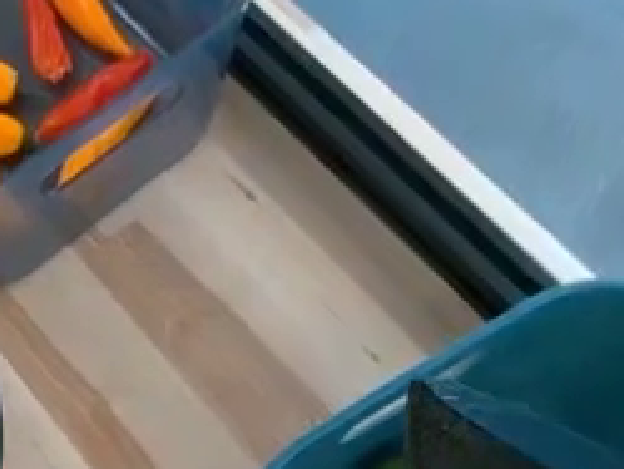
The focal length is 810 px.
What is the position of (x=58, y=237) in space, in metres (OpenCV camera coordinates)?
(-0.089, 0.001, 0.276)

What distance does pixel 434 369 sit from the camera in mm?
215

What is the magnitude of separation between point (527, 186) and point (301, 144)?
1.088 m

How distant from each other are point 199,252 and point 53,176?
0.078m

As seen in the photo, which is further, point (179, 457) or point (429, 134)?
point (429, 134)

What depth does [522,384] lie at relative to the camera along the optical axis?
25.8cm

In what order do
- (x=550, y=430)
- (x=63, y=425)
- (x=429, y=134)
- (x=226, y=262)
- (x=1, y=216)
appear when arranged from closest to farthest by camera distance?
(x=550, y=430)
(x=1, y=216)
(x=63, y=425)
(x=226, y=262)
(x=429, y=134)

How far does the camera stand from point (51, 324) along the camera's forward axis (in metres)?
0.279

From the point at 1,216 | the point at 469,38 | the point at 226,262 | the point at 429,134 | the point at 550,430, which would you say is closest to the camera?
the point at 550,430

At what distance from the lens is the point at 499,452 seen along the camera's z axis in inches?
3.49

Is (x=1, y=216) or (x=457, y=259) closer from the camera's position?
(x=1, y=216)

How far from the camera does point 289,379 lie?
0.287 meters

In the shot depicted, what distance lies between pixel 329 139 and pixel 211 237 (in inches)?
2.27

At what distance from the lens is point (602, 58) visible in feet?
4.889

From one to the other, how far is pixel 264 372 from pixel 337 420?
87 mm

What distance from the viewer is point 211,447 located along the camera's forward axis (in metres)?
0.272

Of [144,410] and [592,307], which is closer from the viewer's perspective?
[592,307]

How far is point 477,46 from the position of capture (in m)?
1.462

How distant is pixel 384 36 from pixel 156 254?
3.961ft

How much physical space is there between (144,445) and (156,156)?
10.2 cm

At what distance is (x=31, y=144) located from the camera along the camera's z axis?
0.975ft

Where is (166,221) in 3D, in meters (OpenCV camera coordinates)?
(-0.055, -0.005, 0.303)

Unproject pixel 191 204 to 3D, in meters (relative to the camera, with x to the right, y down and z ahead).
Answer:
(-0.046, -0.011, 0.307)
